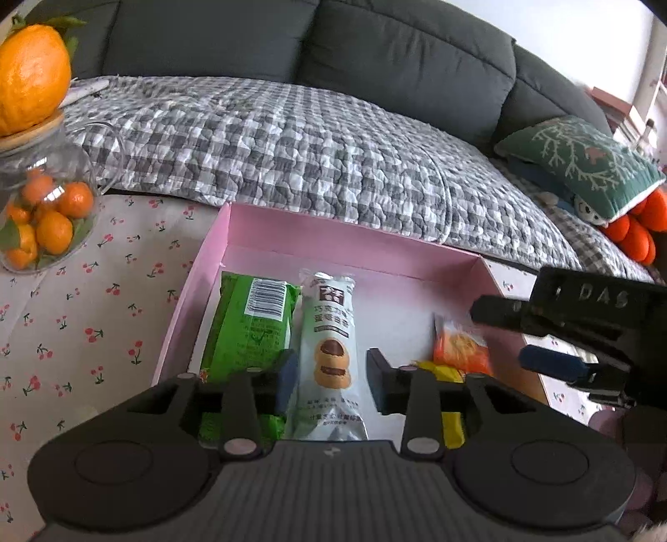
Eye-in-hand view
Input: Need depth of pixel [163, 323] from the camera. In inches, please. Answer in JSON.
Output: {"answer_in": 8}
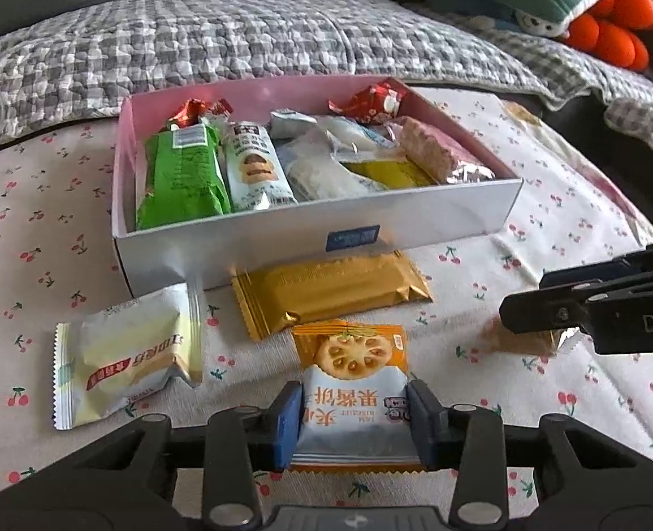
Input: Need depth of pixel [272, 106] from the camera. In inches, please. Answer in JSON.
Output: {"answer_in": 14}
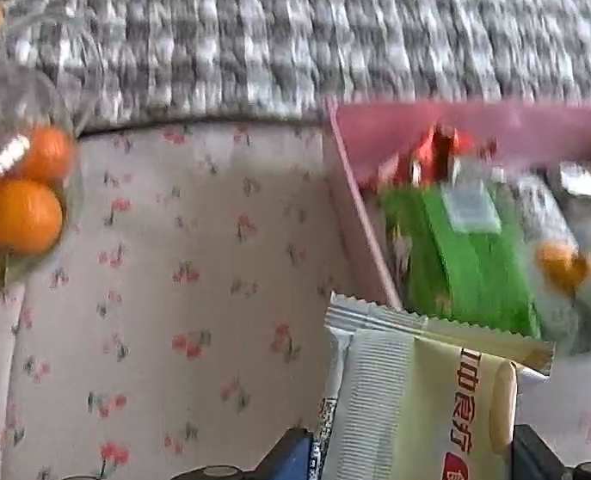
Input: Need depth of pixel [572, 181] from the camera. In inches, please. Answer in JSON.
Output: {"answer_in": 12}
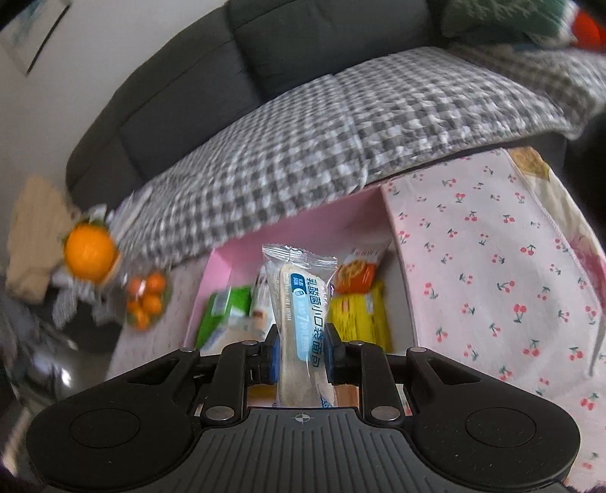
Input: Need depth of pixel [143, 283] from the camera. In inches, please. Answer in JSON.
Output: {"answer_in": 17}
